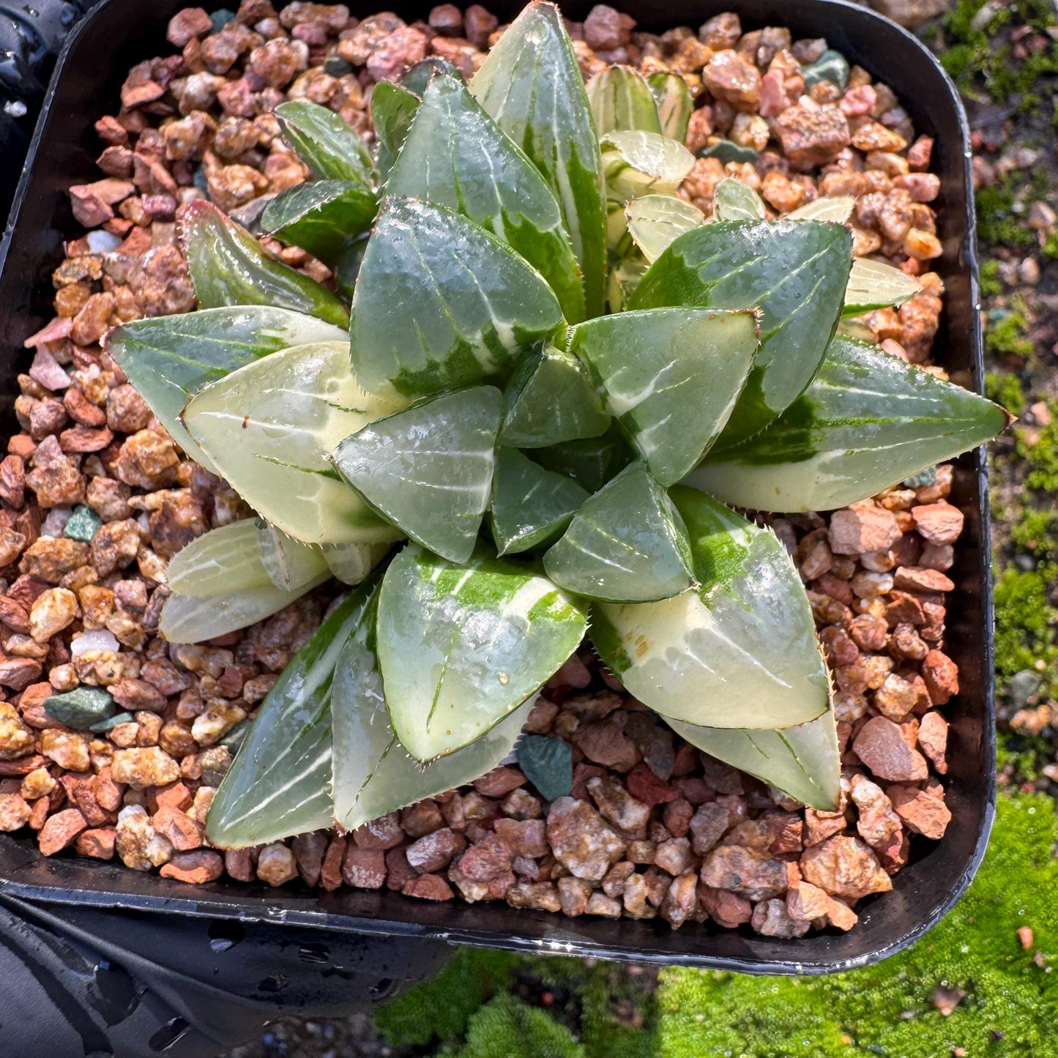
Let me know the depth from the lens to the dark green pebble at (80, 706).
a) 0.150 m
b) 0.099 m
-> a)
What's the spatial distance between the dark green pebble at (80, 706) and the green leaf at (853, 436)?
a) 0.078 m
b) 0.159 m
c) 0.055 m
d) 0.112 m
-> a)
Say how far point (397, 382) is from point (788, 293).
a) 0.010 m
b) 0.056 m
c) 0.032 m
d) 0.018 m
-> c)
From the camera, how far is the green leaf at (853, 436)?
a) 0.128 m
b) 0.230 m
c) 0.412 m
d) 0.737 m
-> a)
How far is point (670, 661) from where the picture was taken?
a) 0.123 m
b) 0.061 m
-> a)
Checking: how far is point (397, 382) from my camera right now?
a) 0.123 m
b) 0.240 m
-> a)
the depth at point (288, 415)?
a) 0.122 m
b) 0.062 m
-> a)
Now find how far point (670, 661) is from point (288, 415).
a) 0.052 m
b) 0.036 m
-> b)
